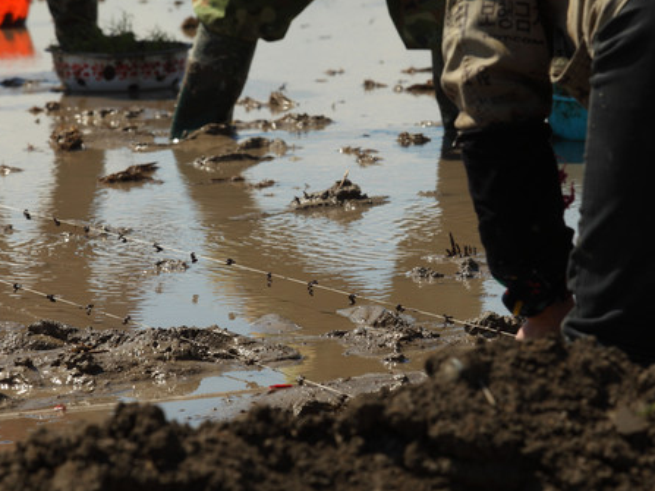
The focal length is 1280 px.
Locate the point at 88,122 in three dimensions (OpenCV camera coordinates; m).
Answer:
(-1.39, -0.72, 7.49)

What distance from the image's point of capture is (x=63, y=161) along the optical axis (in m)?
6.35

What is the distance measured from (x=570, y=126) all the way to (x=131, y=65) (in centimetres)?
326

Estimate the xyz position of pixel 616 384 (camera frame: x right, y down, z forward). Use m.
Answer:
(0.46, 0.22, 2.03)

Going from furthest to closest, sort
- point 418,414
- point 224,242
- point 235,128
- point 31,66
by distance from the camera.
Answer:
1. point 31,66
2. point 235,128
3. point 224,242
4. point 418,414

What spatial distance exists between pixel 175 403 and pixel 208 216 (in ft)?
7.01

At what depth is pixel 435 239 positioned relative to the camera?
4622 mm

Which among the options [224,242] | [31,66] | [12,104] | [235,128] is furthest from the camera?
[31,66]

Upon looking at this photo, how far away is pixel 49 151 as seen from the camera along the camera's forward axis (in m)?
6.63

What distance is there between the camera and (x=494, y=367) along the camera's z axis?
206 cm

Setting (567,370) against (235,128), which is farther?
(235,128)

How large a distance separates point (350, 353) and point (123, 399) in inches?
24.8

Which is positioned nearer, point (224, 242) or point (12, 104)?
point (224, 242)

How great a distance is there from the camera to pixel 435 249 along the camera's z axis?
448 cm

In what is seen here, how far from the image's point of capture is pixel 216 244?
4685 millimetres

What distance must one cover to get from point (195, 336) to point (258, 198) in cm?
193

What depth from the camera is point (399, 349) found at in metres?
3.38

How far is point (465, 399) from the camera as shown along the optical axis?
1955mm

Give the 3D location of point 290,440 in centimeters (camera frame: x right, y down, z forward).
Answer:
(-6, 31, 204)

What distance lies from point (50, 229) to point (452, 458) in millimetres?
3334

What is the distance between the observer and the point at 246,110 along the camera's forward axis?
7.66 meters

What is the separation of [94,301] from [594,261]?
216cm
